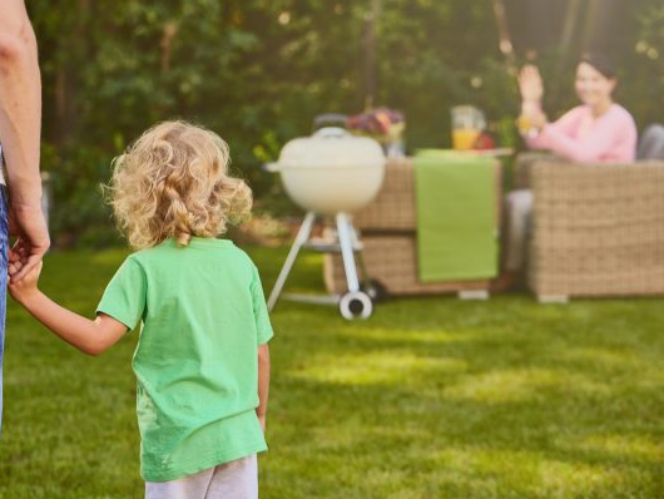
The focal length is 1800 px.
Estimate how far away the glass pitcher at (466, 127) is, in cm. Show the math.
Opposite edges: (468, 104), (468, 149)
Physical size ≈ 21.7 cm
Size in pixels = 149 - 104 = 45 px
Distance from the camera = focal length · physical size / size in pixels = 1800 · 21.7 / 45 = 868.0 cm
